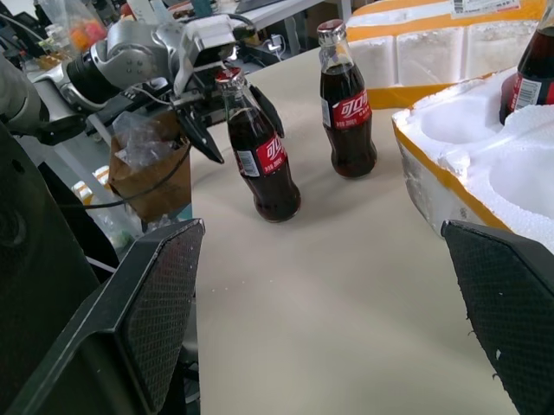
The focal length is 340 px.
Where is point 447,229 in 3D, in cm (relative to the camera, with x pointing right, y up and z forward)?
(5.2, -0.7, 10.2)

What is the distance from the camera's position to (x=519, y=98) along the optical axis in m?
0.284

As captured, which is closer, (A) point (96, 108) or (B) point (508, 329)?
(B) point (508, 329)

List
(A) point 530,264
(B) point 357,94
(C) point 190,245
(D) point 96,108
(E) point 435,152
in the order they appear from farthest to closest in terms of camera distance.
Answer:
(D) point 96,108 > (B) point 357,94 > (E) point 435,152 > (C) point 190,245 > (A) point 530,264

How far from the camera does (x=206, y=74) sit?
35.1cm

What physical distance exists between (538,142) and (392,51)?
0.255 m

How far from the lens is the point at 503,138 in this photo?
25.6cm

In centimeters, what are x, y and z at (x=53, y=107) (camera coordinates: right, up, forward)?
(-26.9, 12.1, 40.9)

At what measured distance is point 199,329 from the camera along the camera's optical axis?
328mm

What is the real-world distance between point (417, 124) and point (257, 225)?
20.4 centimetres

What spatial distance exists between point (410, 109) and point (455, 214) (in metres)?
0.109

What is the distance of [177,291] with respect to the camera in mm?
78

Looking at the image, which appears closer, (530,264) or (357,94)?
(530,264)

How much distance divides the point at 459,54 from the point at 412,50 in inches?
2.17

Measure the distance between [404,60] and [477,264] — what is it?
43.0 cm

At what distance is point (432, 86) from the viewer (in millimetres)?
452

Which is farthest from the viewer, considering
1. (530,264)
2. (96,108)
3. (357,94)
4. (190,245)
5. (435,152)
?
(96,108)

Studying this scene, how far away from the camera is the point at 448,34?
15.94 inches

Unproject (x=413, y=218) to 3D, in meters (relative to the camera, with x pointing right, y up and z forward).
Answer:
(0.143, -0.012, 0.349)

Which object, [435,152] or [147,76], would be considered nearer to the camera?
[435,152]

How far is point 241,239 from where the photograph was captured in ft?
1.301

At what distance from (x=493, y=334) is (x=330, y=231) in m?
0.290

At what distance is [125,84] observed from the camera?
41.2 cm
